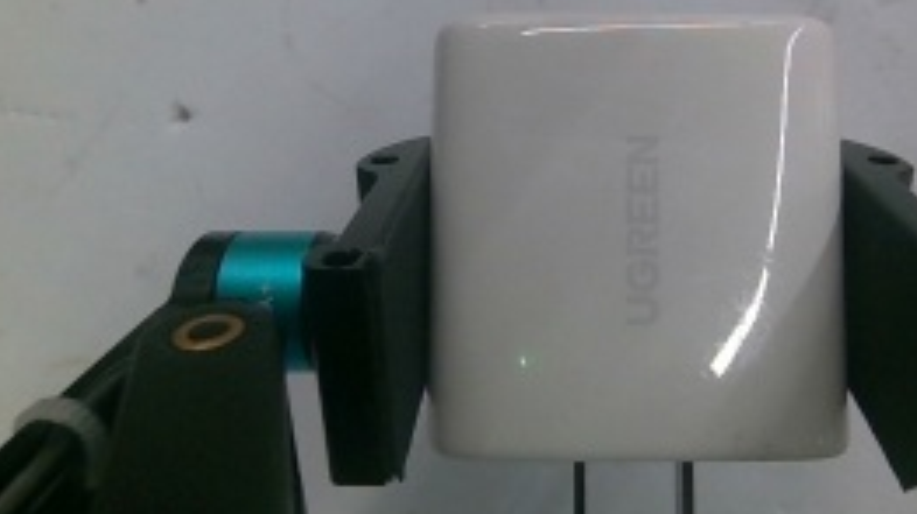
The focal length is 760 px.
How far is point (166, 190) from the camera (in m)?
0.175
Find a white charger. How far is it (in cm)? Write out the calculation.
Location: (642, 295)
Edges: (638, 19), (638, 456)
Apparent size = 456 − 19 = 437 px
Physical size ≈ 5.3 cm
Depth = focal length × physical size ÷ apparent size = 760 × 5.3 ÷ 437 = 9.2 cm
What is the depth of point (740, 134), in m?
0.093
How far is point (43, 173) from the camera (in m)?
0.177
